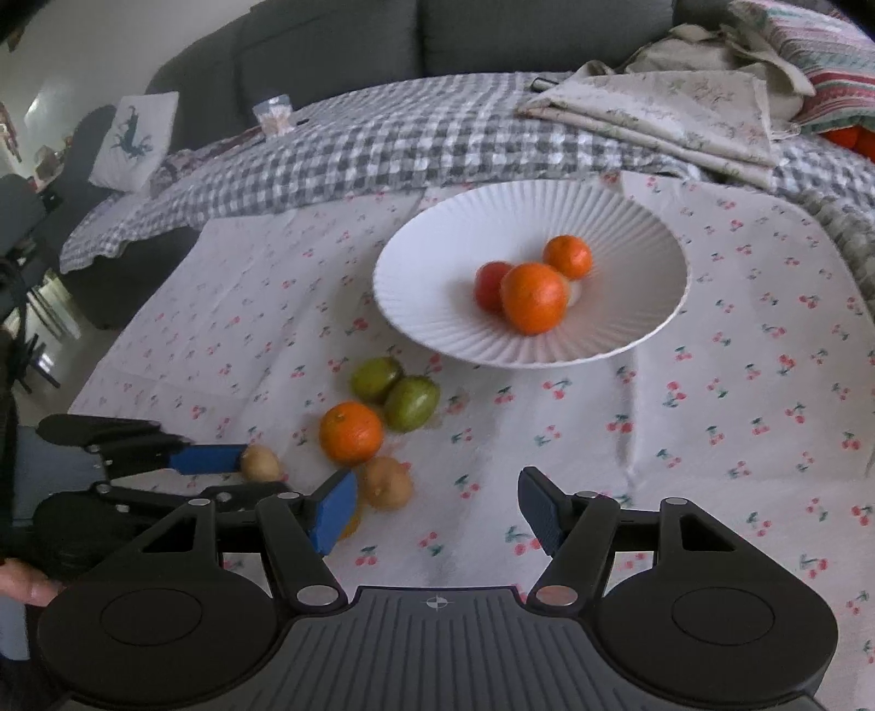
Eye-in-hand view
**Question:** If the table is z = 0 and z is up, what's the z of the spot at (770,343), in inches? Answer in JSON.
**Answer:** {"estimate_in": 0.0}

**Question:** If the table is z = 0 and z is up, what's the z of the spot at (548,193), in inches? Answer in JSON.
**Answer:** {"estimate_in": 1.2}

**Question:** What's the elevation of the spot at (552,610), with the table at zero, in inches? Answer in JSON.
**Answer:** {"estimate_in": 5.0}

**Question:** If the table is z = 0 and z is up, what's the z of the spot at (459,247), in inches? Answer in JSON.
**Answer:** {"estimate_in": 0.7}

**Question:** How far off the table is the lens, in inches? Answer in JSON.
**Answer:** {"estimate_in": 7.6}

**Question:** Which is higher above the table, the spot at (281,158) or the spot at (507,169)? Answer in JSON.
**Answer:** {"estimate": "spot at (281,158)"}

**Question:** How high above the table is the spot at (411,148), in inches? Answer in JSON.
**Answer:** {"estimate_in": 1.7}

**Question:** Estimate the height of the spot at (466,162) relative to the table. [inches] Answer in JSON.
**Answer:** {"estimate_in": 1.0}

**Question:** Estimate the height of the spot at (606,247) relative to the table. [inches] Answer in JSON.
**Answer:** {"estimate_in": 0.6}

